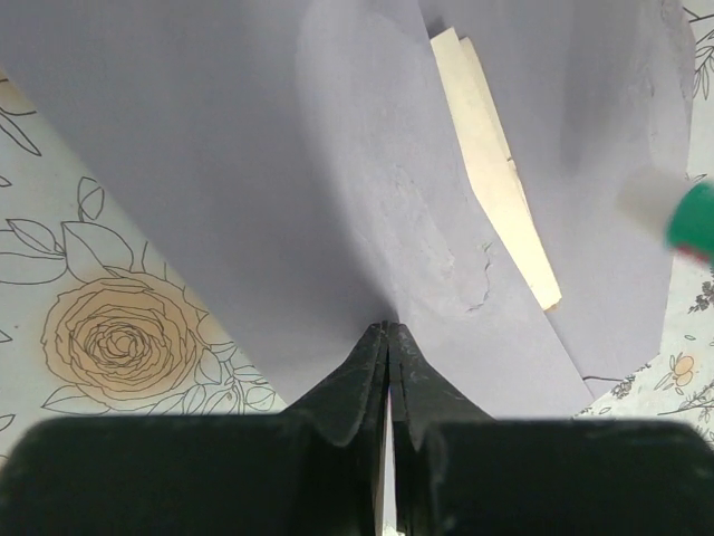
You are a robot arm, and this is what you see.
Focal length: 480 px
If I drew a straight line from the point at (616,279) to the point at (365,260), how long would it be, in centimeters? The distance is about 9.6 centimeters.
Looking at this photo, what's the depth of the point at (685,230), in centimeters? I'd say 11.0 centimeters.
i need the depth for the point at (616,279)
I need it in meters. Close to 0.168 meters.
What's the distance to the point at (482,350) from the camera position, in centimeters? 16.3 centimeters.
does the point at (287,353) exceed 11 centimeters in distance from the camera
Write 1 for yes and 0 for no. 1
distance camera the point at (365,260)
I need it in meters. About 0.141 meters.
